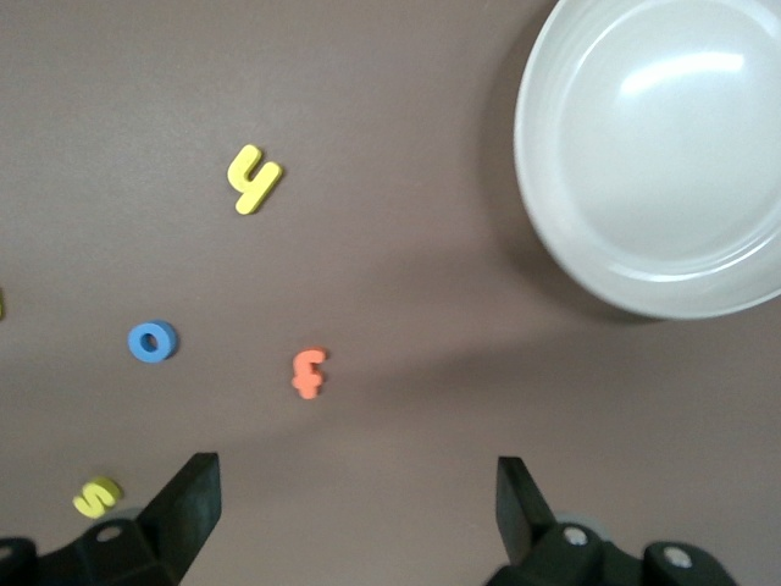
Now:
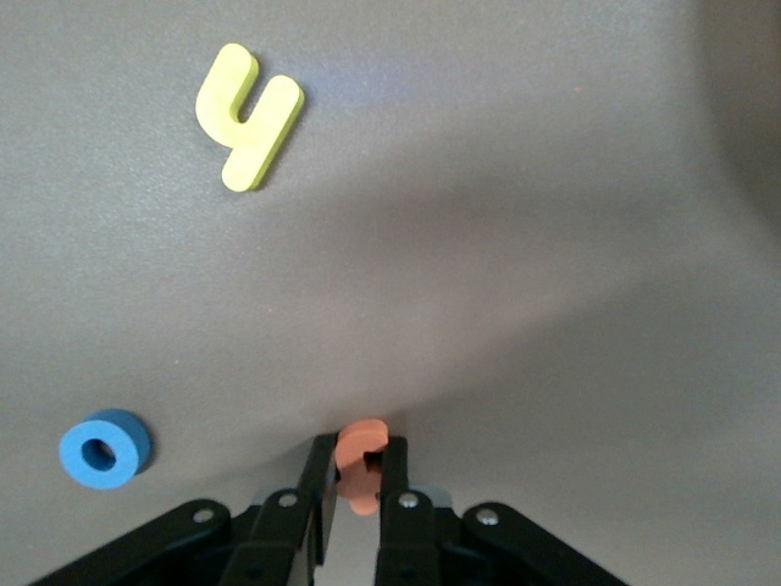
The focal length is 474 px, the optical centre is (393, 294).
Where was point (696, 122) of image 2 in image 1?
[478, 208]
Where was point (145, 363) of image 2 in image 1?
[181, 296]
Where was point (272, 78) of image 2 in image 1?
[267, 162]
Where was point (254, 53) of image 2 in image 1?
[260, 148]
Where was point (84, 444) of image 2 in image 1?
[143, 336]
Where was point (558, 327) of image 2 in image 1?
[403, 305]
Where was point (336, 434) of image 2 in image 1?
[279, 348]
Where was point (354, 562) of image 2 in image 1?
[281, 425]
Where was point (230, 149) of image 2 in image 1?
[241, 193]
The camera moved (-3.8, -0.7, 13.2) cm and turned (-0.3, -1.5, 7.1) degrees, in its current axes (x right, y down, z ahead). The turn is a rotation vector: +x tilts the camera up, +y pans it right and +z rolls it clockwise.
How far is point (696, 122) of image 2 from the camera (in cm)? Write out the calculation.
Match in image 1: (478, 208)
Lens distortion: small
Without the rotation = (478, 208) rotated by (0.3, 1.5, -7.1) degrees = (479, 194)
Disparity in x = 479 - 696 = -217 px
Pixels from centre = 479 - 393 = 86 px
Depth = (focal length * move right - pixels from centre * move ahead) / disparity = (474 * (-3.8) - 86 * 13.2) / (-217) = (-1801.2 - 1135.2) / (-217) = -2936.4 / (-217) = 13.5 cm
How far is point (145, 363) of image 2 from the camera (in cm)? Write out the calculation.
Match in image 1: (181, 296)
Lens distortion: small
Without the rotation = (181, 296) rotated by (0.3, 1.5, -7.1) degrees = (197, 319)
Disparity in x = 197 - 145 = 52 px
Pixels from centre = 197 - 393 = -196 px
Depth = (focal length * move right - pixels from centre * move ahead) / disparity = (474 * (-3.8) - (-196) * 13.2) / 52 = (-1801.2 - (-2587.2)) / 52 = 786 / 52 = 15.1 cm
